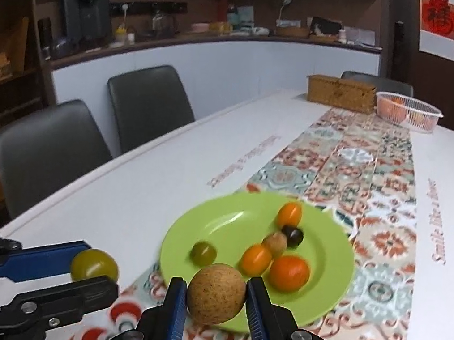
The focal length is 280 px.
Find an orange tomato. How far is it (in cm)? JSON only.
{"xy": [290, 270], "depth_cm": 25.5}
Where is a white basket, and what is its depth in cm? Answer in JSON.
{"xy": [404, 111], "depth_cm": 70.2}
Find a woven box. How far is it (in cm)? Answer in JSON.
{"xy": [330, 91], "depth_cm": 88.3}
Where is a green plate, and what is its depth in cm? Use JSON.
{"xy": [233, 222], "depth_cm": 36.5}
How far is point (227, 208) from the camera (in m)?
0.38
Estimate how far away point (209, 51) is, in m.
1.39
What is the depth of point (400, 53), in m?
1.56
